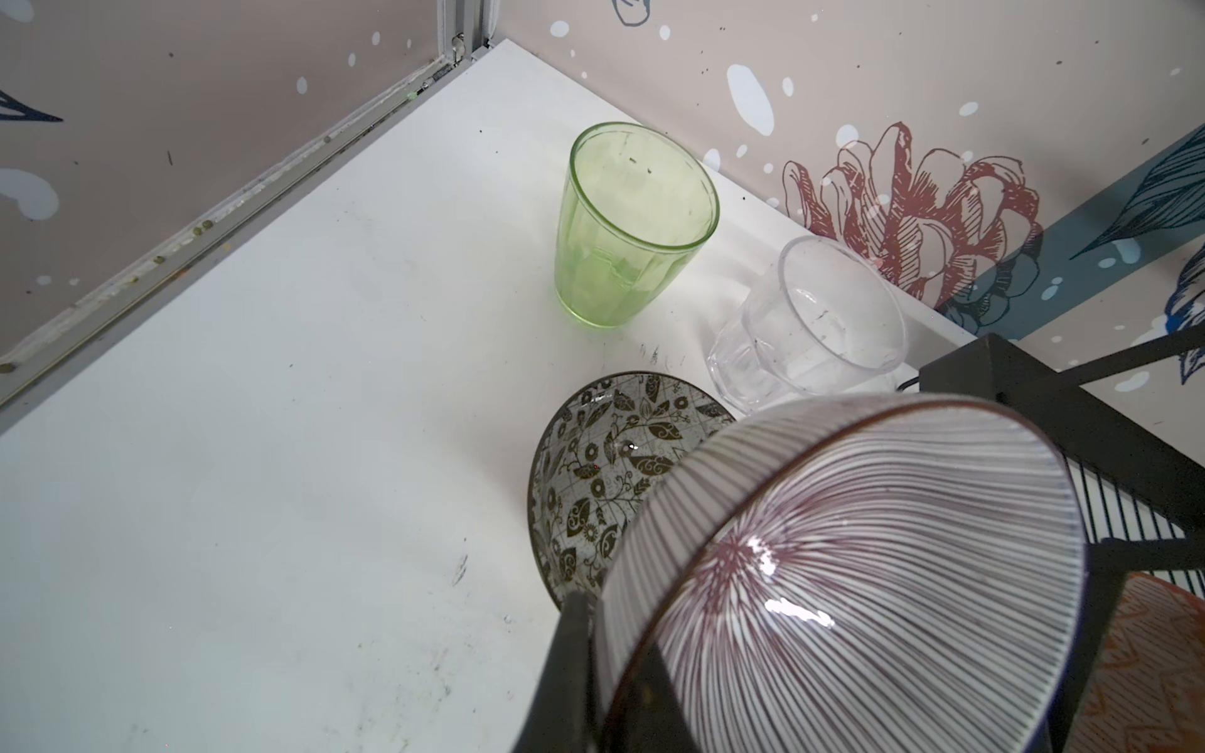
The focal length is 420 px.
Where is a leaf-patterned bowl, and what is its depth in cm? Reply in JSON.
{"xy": [633, 419], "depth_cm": 22.9}
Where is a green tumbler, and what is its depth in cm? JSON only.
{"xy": [609, 252], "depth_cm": 20.9}
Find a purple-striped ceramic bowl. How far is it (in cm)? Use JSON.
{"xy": [838, 602], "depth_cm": 12.1}
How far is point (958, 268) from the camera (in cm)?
42.1
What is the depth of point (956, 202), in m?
0.383
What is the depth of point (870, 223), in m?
0.420
